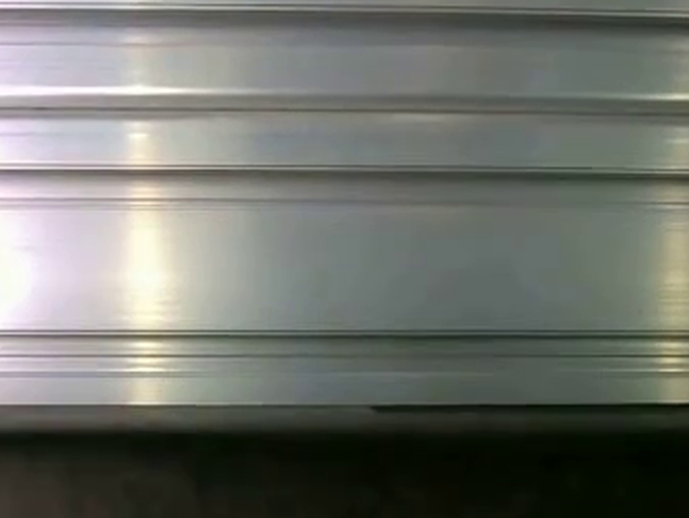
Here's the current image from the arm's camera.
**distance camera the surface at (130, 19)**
It's about 213 mm away.

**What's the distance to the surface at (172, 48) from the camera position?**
About 212 mm from the camera.

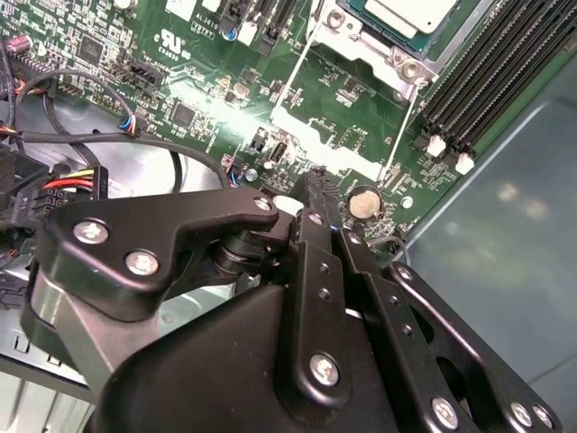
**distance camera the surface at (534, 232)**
It's about 215 mm away.

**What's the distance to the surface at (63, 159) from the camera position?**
About 243 mm from the camera.

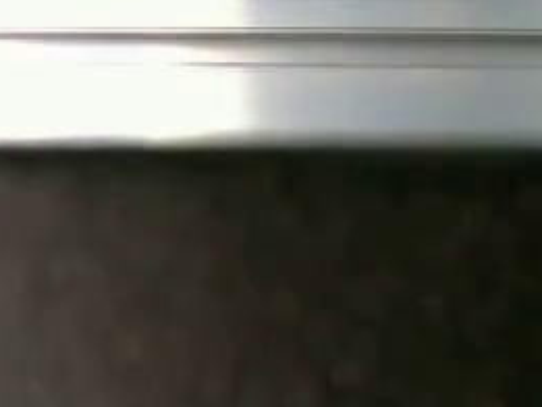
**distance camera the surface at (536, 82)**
It's about 193 mm away.

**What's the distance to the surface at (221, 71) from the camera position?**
About 205 mm from the camera.

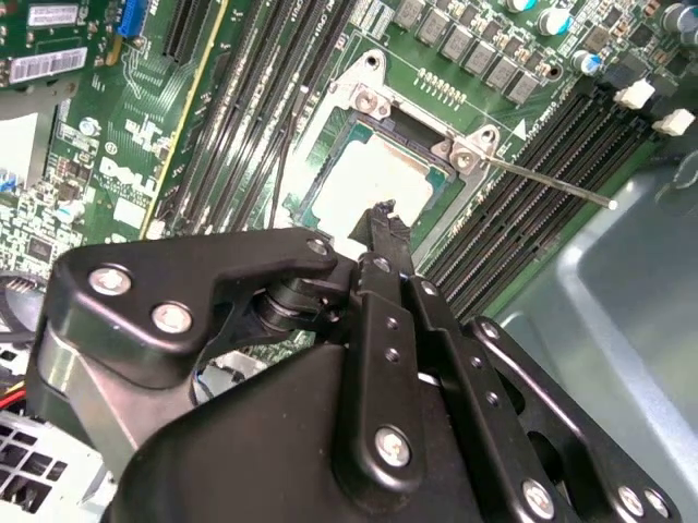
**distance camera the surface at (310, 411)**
It's about 71 mm away.

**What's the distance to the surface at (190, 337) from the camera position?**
About 69 mm from the camera.

